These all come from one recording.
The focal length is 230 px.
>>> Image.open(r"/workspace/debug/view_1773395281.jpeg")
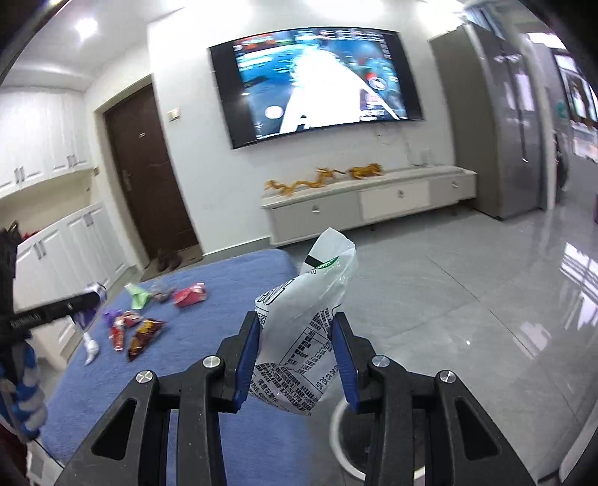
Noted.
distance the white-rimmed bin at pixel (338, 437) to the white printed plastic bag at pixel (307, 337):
36cm.
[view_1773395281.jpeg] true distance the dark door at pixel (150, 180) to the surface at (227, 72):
147cm.
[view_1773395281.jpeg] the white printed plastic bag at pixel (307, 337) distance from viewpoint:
11cm.
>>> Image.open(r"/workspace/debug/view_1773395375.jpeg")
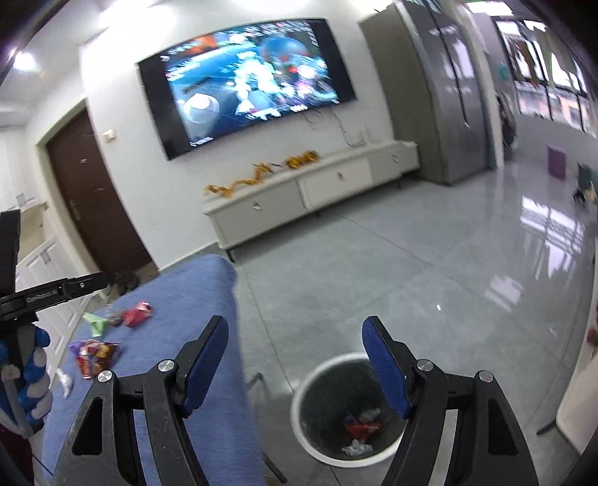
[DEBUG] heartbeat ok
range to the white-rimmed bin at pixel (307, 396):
42cm.
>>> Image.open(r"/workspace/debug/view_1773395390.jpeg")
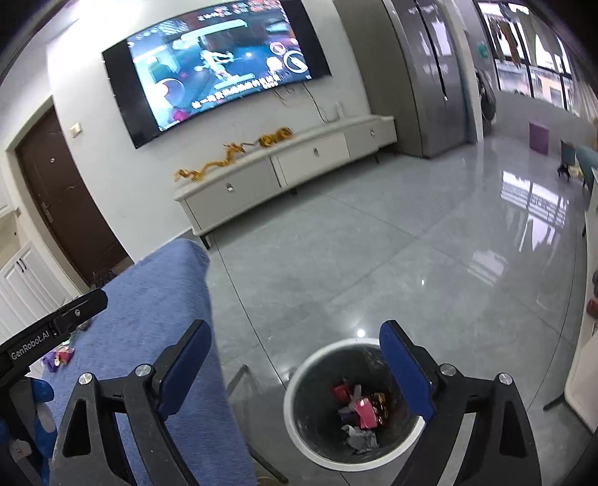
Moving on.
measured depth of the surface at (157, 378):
7cm.
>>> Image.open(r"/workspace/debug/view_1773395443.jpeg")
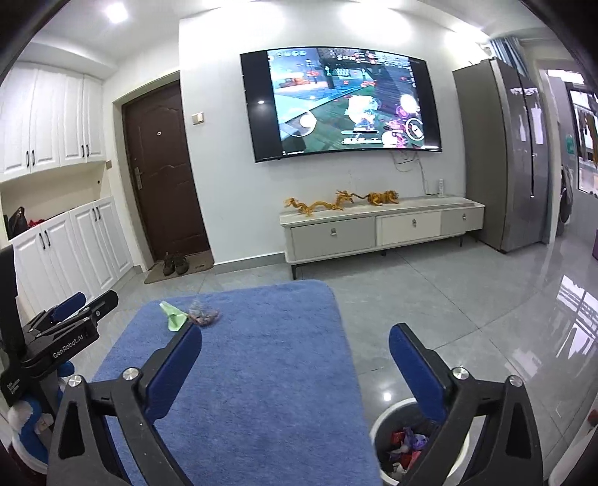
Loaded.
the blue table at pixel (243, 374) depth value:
37cm.
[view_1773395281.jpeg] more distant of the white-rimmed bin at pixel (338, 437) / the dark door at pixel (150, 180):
The dark door.
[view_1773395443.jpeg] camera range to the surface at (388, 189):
170cm.
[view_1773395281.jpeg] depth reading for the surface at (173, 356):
33cm.
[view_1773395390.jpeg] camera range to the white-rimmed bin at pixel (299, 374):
38cm.
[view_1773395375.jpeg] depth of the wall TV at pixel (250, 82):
124cm.
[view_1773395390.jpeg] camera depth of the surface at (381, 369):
40cm.
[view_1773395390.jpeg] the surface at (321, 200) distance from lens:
150cm.
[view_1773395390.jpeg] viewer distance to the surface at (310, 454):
26cm.
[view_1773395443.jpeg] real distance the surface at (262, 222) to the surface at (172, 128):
150cm.
